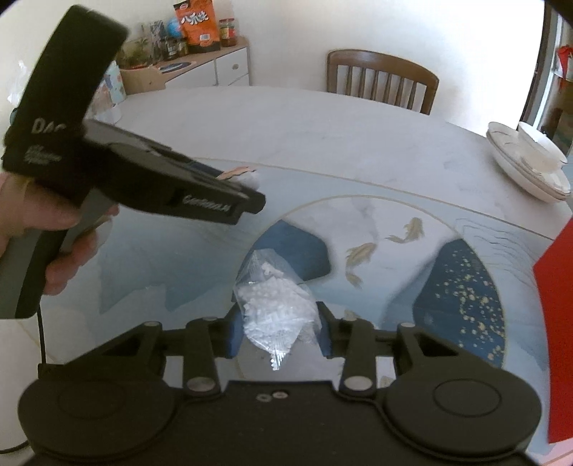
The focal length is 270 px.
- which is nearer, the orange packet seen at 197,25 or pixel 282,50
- the orange packet seen at 197,25
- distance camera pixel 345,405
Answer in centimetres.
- 5.0 centimetres
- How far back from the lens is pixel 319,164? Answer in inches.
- 12.4 inches
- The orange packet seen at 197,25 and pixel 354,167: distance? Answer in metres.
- 0.973 metres
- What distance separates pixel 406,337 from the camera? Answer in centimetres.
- 7.9 centimetres
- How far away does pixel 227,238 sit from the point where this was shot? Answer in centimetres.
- 24.2 centimetres
